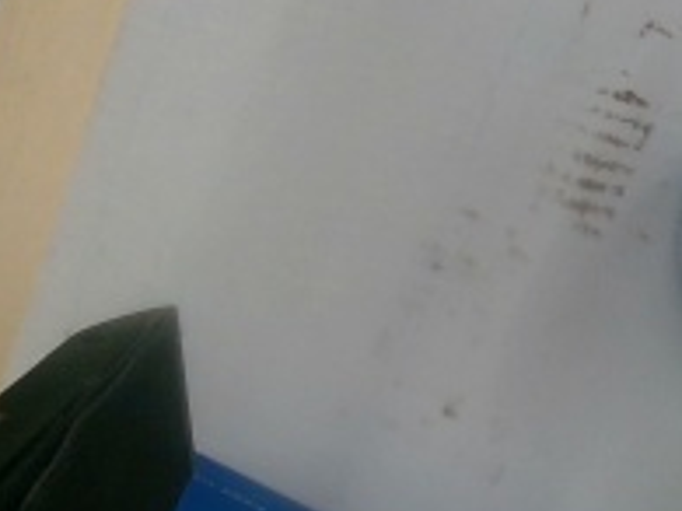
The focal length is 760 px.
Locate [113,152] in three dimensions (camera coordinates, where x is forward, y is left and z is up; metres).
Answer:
(0.438, 0.123, 0.056)

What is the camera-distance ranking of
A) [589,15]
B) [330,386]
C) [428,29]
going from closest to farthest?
[589,15]
[428,29]
[330,386]

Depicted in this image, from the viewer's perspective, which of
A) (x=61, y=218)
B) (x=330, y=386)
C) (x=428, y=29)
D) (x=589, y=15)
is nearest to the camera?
(x=589, y=15)

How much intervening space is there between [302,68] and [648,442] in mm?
260

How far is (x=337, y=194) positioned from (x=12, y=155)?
0.20 m

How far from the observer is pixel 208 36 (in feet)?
1.36

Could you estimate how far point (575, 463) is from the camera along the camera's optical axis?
0.37 meters

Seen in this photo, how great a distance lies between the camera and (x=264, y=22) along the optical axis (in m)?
0.41

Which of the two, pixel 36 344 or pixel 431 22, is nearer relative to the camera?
pixel 431 22

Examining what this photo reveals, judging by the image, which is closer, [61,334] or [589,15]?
[589,15]

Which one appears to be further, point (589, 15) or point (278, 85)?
point (278, 85)

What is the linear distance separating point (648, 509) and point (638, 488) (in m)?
0.01

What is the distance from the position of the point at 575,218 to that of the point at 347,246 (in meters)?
0.12

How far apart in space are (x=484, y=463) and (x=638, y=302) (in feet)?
0.38

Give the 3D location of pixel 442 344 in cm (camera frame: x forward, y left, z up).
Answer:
(38.9, -5.3, -4.6)

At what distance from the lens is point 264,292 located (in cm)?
41.6

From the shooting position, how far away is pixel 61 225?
1.473 ft

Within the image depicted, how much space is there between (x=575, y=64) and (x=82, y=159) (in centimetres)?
27.2

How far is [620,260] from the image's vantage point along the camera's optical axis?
14.19 inches

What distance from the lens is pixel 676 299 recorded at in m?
0.35

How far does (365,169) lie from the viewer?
39.5 cm

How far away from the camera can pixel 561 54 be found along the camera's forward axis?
0.36 m

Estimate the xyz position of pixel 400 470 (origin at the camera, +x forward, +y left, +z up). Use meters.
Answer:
(0.399, -0.032, -0.115)
